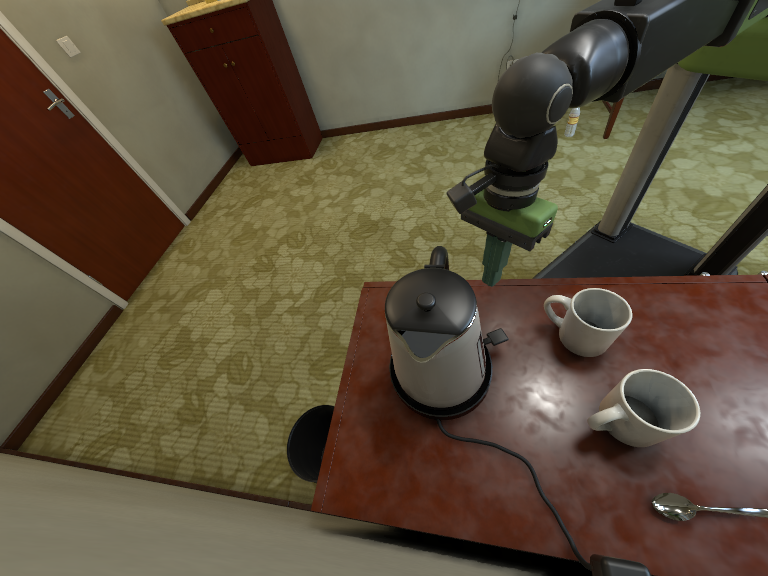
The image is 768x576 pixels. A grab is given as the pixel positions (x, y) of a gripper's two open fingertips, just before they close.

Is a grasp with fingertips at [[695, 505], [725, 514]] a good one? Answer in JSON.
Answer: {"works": false, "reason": "too_narrow"}

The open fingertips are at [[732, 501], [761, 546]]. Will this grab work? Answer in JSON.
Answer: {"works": false, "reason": "off_balance"}

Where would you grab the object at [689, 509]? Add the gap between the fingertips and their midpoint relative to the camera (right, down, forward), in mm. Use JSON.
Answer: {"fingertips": [[699, 496], [712, 521]], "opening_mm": 26, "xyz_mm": [400, 275, 380]}

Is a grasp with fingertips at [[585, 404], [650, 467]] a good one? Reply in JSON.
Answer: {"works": false, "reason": "off_balance"}

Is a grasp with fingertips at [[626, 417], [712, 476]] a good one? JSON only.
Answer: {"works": false, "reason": "finger_hits_object"}

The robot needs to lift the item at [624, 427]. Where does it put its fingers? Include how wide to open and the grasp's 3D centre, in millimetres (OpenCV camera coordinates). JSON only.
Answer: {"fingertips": [[605, 389], [682, 442]], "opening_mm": 90, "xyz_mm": [338, 165, 401]}

